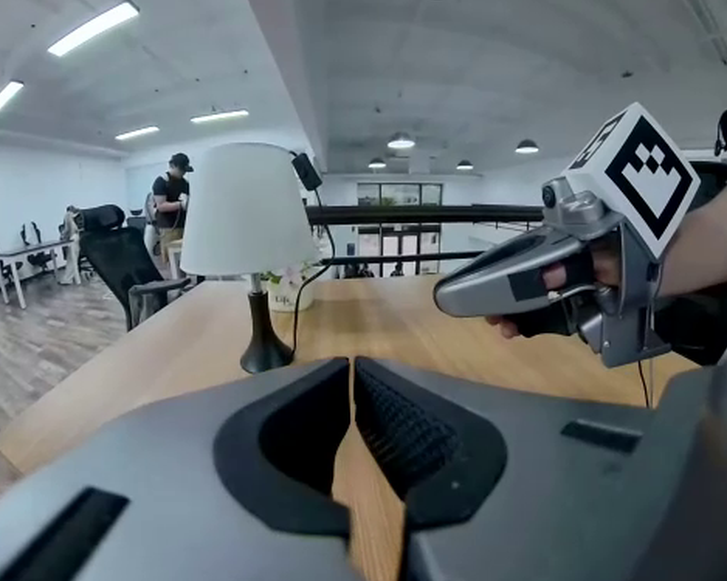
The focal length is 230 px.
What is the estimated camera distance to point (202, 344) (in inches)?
18.32

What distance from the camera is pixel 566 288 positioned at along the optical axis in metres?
0.135

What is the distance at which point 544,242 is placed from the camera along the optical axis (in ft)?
0.486

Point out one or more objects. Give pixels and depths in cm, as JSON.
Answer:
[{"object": "lamp", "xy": [244, 213], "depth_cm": 26.7}]

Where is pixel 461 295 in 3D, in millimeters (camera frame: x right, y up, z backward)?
(70, -5, -165)

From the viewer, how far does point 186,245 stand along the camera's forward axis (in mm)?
270

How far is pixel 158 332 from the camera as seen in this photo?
1.577 feet

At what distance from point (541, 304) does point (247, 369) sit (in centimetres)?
44.4

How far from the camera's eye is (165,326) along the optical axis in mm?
512

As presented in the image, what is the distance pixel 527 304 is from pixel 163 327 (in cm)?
72.8

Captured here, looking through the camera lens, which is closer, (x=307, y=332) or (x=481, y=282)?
(x=481, y=282)

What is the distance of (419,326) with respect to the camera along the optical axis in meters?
0.568

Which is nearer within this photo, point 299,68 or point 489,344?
point 489,344

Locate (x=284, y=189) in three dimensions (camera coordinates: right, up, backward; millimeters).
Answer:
(-113, 141, -300)

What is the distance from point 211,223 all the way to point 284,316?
1.269 feet

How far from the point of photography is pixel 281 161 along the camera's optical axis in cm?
29.3

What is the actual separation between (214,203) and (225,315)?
43.7 centimetres

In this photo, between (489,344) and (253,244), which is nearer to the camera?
(253,244)
